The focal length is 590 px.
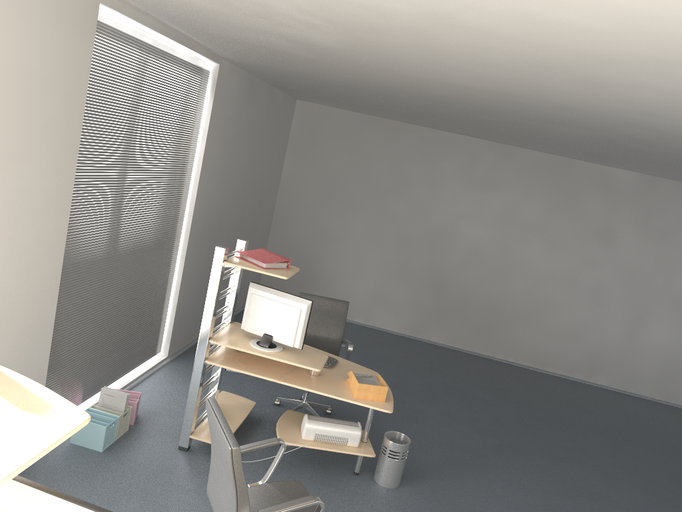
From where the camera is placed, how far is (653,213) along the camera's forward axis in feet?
26.1

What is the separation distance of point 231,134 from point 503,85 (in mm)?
3375

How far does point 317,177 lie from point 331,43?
511 cm

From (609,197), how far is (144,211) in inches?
242

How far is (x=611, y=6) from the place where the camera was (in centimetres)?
182

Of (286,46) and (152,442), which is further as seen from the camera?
(152,442)

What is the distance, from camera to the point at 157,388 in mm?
5297

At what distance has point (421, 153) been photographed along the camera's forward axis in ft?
27.2

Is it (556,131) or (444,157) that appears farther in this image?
(444,157)

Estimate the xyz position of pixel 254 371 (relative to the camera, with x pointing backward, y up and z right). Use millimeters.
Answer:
(-4262, -834, -622)

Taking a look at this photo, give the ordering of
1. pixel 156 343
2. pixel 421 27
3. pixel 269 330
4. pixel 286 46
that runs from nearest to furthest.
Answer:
pixel 421 27 → pixel 286 46 → pixel 269 330 → pixel 156 343

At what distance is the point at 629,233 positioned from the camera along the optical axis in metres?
8.03

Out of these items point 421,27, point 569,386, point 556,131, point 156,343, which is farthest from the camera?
point 569,386

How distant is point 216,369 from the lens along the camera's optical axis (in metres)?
4.77

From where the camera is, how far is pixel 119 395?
4.38 m

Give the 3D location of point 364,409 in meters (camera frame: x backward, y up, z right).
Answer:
(-5.84, -1.51, 0.23)

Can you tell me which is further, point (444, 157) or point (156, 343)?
point (444, 157)

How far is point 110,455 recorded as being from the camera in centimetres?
414

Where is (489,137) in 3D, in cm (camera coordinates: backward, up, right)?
(-752, 151, 189)

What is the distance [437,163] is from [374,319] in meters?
2.43

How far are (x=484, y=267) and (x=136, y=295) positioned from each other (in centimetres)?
505

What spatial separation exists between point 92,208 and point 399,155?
5108 mm

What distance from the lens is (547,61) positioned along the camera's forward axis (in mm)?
2727
